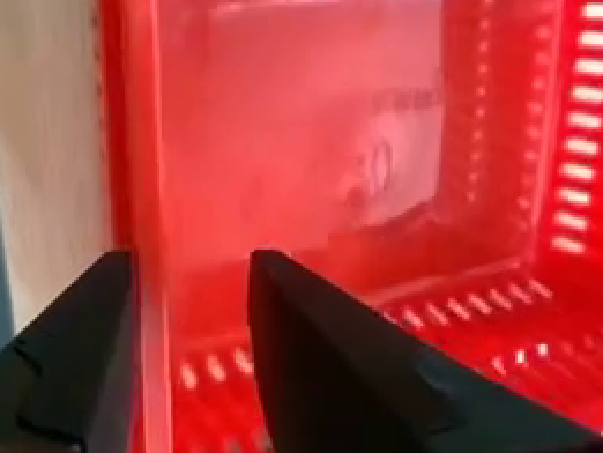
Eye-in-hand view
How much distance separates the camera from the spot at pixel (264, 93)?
About 0.164 m

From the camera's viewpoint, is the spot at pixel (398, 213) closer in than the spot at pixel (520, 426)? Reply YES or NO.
NO

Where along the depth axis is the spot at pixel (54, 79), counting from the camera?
About 0.126 m

